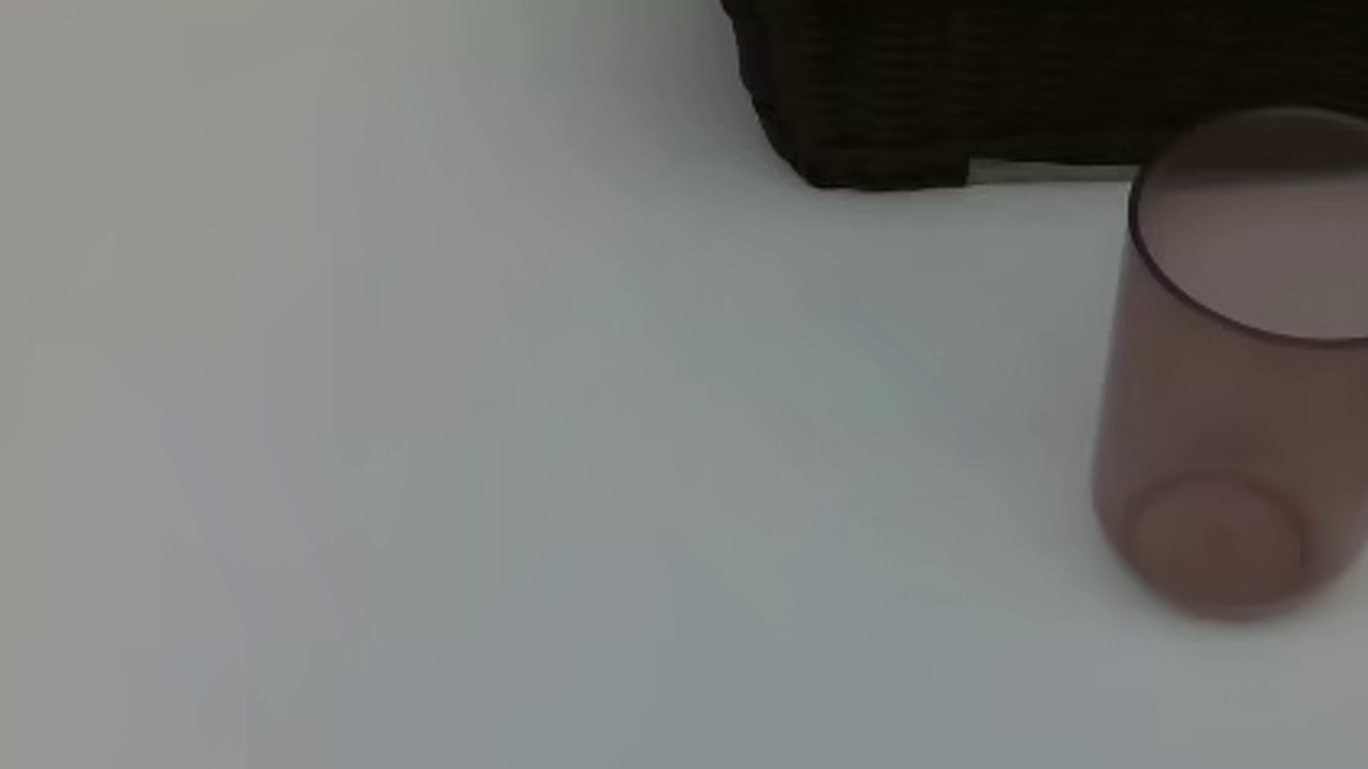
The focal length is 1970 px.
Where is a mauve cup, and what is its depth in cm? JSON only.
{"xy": [1304, 264], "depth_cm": 41.4}
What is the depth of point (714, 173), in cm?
55.6
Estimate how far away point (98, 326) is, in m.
0.520
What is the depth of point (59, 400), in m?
0.503
